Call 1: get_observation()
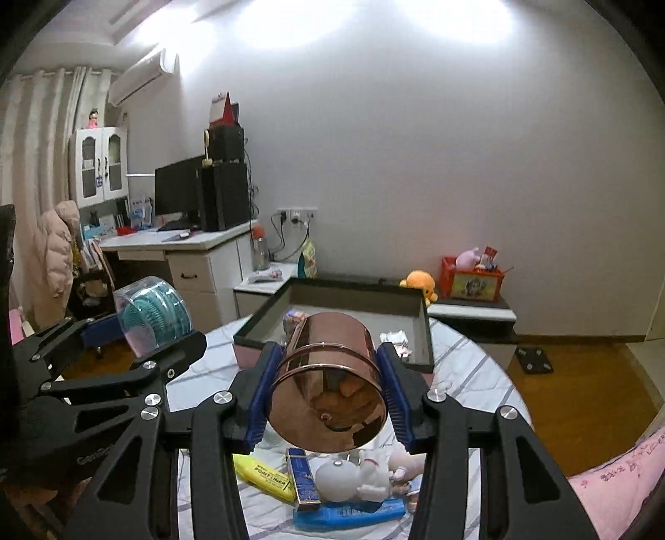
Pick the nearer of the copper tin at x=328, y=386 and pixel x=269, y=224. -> Looks like the copper tin at x=328, y=386.
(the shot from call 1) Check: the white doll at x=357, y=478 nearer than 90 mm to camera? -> No.
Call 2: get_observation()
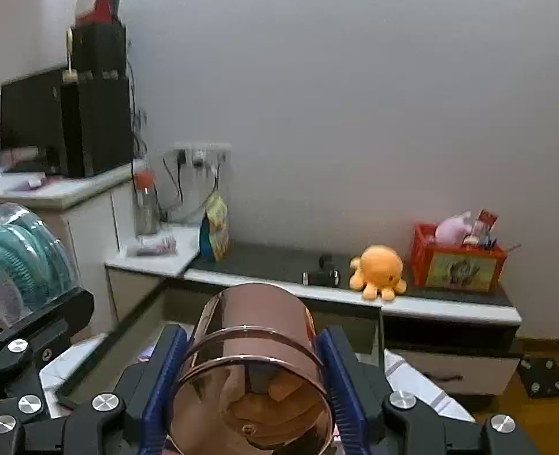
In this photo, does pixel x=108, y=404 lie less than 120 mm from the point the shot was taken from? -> Yes.
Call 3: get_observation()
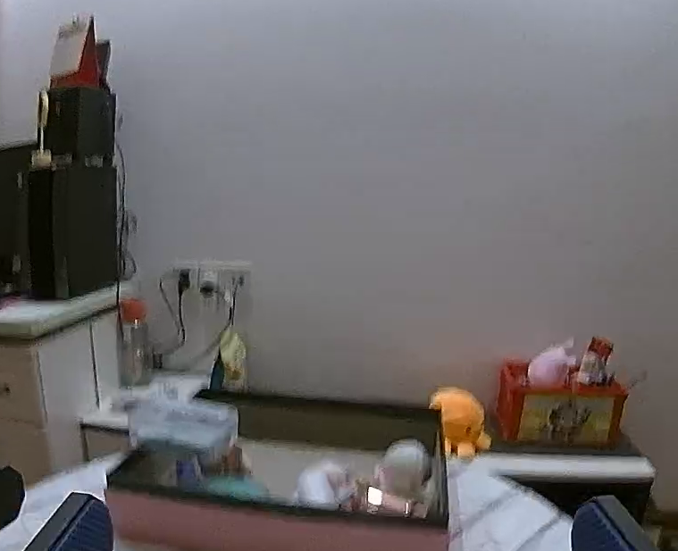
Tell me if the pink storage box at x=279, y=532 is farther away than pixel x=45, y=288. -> No.
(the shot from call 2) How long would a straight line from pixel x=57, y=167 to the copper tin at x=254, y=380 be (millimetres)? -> About 1487 mm apart.
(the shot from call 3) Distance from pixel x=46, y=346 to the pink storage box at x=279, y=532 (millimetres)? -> Looks like 1007 mm.
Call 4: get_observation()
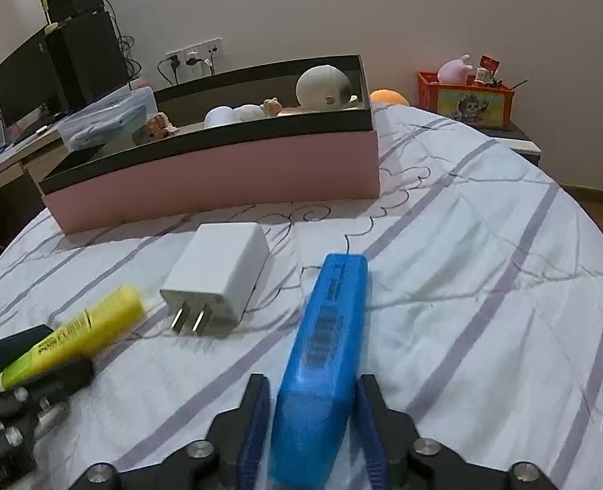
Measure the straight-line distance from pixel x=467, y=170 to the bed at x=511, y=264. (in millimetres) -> Around 97 mm, point to point.
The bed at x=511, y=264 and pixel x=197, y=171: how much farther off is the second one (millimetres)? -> Depth difference is 69 mm.
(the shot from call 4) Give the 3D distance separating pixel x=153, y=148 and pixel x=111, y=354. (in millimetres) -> They're about 133 mm apart.
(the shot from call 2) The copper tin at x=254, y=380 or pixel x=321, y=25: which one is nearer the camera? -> I'd say the copper tin at x=254, y=380.
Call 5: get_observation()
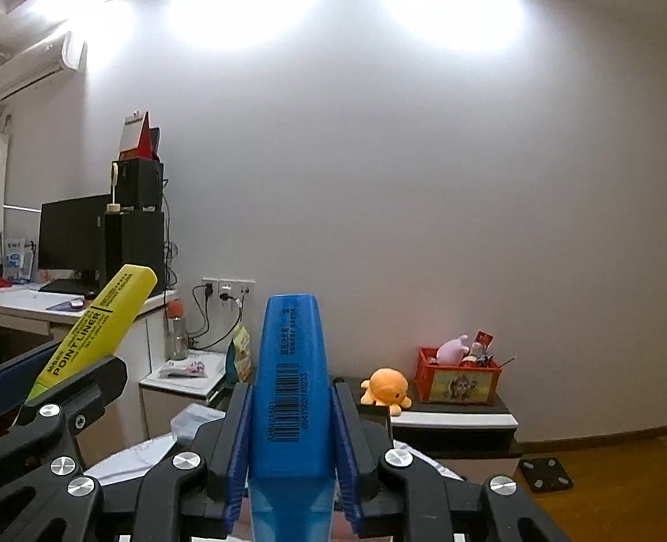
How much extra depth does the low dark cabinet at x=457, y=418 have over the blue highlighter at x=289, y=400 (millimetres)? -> Depth difference is 1053 mm.
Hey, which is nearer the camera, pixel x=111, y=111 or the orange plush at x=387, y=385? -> The orange plush at x=387, y=385 is closer to the camera.
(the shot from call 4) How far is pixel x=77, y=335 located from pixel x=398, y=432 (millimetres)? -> Estimated: 159 mm.
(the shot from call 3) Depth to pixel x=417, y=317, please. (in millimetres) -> The camera is 1531 mm from pixel x=417, y=317.
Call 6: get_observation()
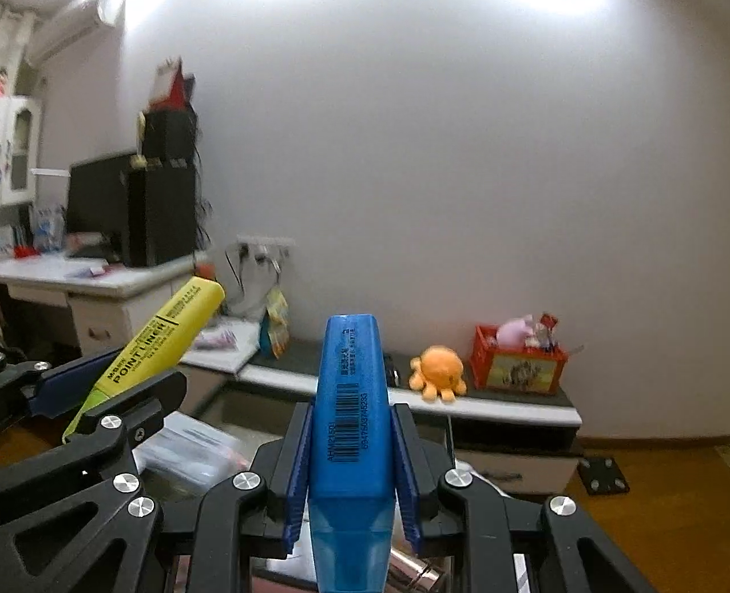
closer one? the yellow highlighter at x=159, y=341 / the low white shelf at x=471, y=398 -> The yellow highlighter, it seems.
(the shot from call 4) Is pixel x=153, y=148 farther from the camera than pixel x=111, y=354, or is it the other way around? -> Pixel x=153, y=148 lies farther out.
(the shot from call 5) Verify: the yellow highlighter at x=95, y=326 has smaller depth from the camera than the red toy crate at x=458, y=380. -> Yes.
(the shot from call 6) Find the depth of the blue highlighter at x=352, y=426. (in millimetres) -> Somewhere near 103 mm.
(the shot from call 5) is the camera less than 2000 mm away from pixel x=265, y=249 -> Yes.
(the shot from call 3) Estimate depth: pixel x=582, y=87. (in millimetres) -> The camera is 1402 mm from pixel x=582, y=87.
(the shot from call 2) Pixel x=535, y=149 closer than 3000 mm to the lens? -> Yes.
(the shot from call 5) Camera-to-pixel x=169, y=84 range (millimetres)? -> That's 1416 mm.
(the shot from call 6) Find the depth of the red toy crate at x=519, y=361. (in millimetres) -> That's 1113 mm.
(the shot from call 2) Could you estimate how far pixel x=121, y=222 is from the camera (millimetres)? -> 1252 mm, roughly.
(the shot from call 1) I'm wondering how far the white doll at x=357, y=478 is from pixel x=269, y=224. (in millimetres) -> Best guess: 1497 mm.
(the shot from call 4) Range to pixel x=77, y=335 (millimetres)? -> 146 mm.
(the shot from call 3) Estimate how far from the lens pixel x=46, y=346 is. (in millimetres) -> The depth is 1156 mm.
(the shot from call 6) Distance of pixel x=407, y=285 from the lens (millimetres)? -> Its depth is about 1313 mm.
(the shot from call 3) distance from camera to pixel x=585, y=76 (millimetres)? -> Close to 1396 mm.
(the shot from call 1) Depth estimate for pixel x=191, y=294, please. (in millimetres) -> About 1195 mm from the camera.
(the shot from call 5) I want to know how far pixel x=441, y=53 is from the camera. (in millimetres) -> 1339 mm or so.
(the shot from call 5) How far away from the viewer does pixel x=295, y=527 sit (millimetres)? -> The camera is 83 mm from pixel x=295, y=527.
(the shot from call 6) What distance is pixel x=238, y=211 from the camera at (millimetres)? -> Roughly 1313 mm from the viewpoint.
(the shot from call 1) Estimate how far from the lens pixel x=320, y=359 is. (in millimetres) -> About 89 mm.
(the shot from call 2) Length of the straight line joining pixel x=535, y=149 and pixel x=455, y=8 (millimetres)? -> Approximately 605 mm.
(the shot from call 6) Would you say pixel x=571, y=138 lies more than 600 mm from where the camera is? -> Yes.
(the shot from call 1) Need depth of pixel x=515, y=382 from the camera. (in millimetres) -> I'd estimate 1075 mm.
